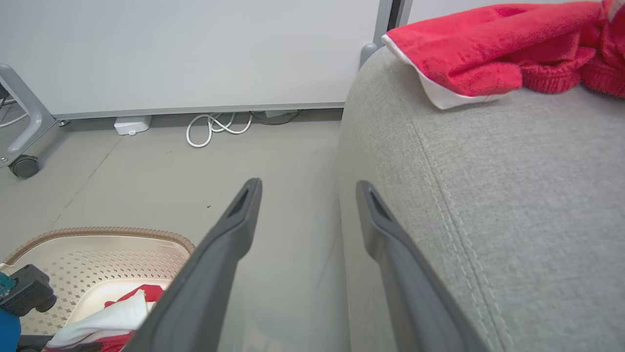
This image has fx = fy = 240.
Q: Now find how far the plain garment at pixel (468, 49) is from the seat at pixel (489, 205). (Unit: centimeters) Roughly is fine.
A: 11 centimeters
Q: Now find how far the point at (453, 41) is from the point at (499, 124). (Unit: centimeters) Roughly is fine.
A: 7 centimeters
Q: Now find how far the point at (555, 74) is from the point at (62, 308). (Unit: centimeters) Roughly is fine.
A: 69 centimeters
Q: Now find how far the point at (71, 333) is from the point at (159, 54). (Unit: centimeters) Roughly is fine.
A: 58 centimeters
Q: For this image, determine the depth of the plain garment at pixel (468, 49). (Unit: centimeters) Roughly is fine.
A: 17 centimeters
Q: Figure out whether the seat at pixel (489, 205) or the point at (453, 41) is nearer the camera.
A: the seat at pixel (489, 205)
